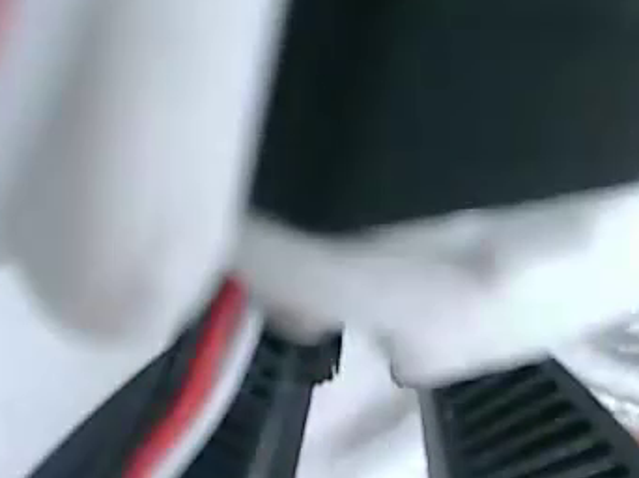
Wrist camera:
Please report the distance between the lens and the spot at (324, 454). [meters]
~0.254 m.
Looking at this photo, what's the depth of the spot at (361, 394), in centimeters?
~26.4 cm.
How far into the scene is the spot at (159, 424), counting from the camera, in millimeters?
~99 mm.
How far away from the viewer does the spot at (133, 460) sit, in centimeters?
~9.4 cm.
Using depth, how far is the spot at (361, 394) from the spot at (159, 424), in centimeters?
~16.9 cm.
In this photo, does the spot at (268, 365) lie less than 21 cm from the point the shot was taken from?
Yes.
